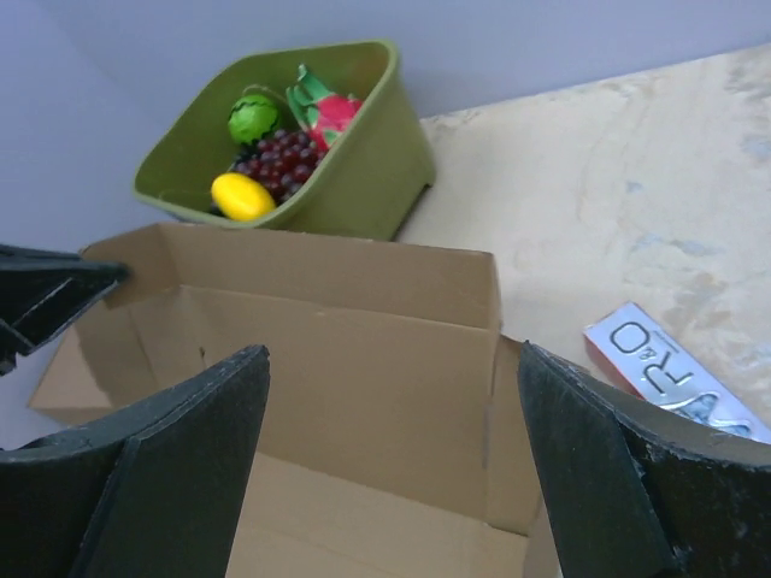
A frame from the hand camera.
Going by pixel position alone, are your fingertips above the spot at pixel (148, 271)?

No.

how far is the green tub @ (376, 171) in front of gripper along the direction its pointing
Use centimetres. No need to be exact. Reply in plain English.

The remaining forward travel before the fingers are even with the green tub @ (376, 171) is 35 cm.

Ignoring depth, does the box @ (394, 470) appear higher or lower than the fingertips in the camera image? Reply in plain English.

In the camera image, the box @ (394, 470) appears lower than the fingertips.

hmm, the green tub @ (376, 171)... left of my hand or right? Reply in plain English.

To line up with the green tub @ (376, 171), the gripper must shift left.

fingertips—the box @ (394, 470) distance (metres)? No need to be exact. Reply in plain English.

Straight-line range from the fingertips to the box @ (394, 470): 0.28 m.

